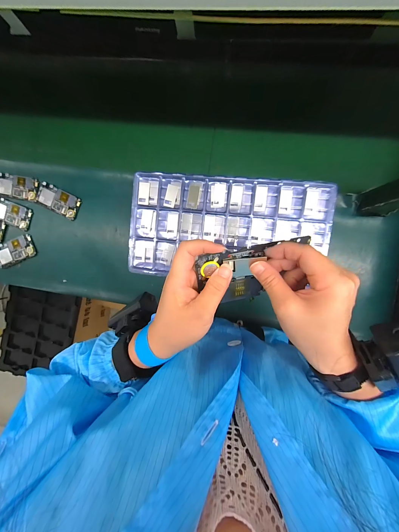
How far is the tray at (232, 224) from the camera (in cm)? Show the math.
Edge pixels: (130, 222), (330, 234)
Actual size ≈ 40.2 cm
Apparent size = sqrt((330 - 130)^2 + (234 - 222)^2) = 200 px
Focal length ≈ 220 px
Distance = focal length * actual size / apparent size = 220 * 40.2 / 200 = 44.2 cm
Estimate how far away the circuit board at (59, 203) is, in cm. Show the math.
Edge pixels: (38, 191), (78, 211)
Actual size ≈ 12.3 cm
Apparent size = sqrt((78 - 38)^2 + (211 - 191)^2) = 45 px
Distance = focal length * actual size / apparent size = 220 * 12.3 / 45 = 60.1 cm
